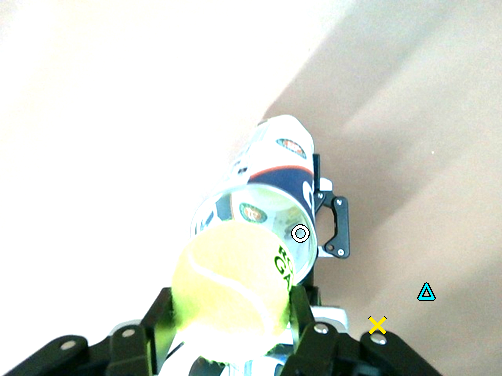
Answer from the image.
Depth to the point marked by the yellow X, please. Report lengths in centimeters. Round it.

48 centimetres

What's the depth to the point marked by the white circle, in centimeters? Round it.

19 centimetres

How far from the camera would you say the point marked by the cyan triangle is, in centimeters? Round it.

44 centimetres

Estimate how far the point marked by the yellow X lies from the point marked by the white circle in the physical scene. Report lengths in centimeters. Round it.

38 centimetres

